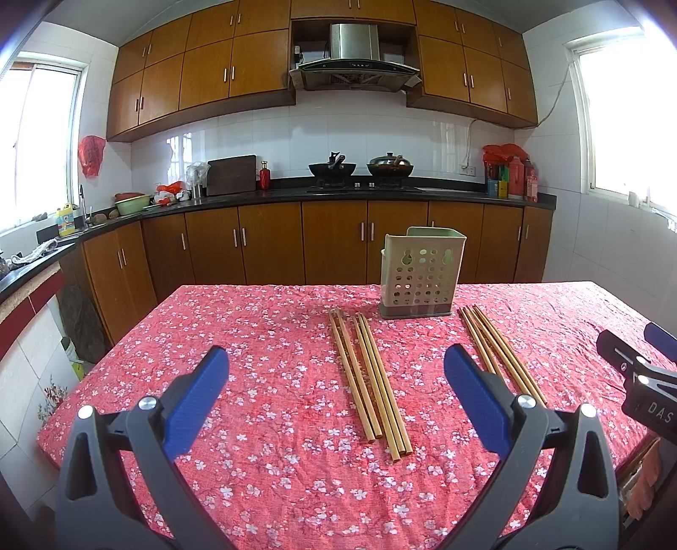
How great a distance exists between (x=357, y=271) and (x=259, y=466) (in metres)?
1.462

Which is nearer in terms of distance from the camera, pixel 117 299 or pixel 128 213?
pixel 117 299

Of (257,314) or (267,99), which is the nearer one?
(257,314)

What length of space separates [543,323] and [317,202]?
1.290 m

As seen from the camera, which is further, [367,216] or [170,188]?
[170,188]

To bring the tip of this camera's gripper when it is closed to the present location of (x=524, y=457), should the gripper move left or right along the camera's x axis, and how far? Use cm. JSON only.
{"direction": "right", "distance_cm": 4.8}

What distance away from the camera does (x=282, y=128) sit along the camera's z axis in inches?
69.92

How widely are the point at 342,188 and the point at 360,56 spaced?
1018mm

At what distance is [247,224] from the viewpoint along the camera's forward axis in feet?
4.807

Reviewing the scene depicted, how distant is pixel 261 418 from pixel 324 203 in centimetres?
134.0

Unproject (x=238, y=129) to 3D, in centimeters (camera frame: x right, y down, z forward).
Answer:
(-80.5, -118.4, 175.3)

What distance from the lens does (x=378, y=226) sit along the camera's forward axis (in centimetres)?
151.7

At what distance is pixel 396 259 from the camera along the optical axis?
39.0cm

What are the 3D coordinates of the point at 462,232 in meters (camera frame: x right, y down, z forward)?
(0.819, -0.284, 1.551)

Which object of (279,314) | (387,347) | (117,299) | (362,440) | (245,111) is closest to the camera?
(362,440)

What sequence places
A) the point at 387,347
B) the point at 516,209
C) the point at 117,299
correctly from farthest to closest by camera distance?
the point at 516,209 → the point at 117,299 → the point at 387,347

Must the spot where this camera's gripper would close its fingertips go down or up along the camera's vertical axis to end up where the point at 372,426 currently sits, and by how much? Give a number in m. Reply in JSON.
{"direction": "down", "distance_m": 0.116}

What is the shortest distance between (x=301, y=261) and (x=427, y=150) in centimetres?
138.0

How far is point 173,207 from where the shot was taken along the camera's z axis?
4.839ft

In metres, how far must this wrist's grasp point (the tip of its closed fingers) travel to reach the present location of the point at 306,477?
0.150

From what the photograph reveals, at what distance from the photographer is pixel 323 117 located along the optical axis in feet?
5.776

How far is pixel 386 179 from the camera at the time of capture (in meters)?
1.656

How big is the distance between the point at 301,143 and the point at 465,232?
1378 mm

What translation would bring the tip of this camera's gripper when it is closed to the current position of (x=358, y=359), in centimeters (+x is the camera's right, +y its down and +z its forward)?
(2.8, 7.7, 20.5)

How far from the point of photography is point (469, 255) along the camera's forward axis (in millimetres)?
1610

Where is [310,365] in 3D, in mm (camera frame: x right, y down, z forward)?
(-35, 116, 325)

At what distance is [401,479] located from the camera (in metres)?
0.170
